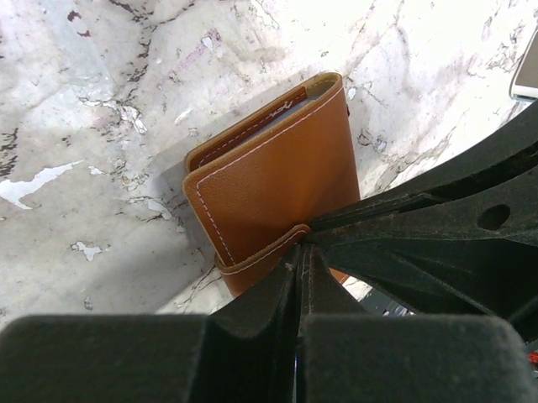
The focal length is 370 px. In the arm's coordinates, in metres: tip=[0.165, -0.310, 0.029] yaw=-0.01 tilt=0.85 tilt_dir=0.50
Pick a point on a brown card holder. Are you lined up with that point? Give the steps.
Brown card holder: at (271, 176)
Spot straight below the gripper: (264, 229)
Offset right in the picture ~ -0.008 m
Offset up in the picture ~ 0.035 m
Picture right, in the arm's axes = (cos(yaw), sin(yaw)) = (cos(-0.01), sin(-0.01)) = (1.000, -0.010)
Picture up, in the arm's axes = (-sin(yaw), cos(yaw)) = (0.010, 1.000)
Move = offset right * picture right + offset up * picture up = -0.008 * (1.000, -0.010) + 0.035 * (0.010, 1.000) = (-0.008, 0.035) m
New position = tip + move = (0.165, -0.310) + (-0.008, 0.035) = (0.157, -0.275) m
Distance to move = sqrt((-0.008)**2 + 0.035**2) = 0.036 m
Lined up (within 0.02 m)? 0.036 >= 0.02, so no
